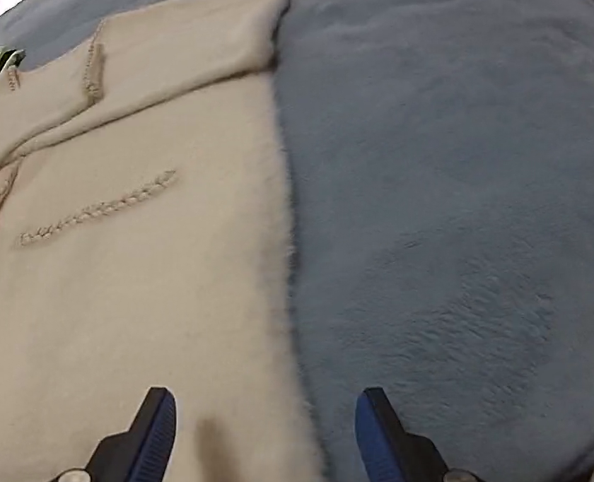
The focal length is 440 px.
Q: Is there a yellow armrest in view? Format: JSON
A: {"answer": false}
Q: Can you see a cardigan? Format: JSON
A: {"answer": true}
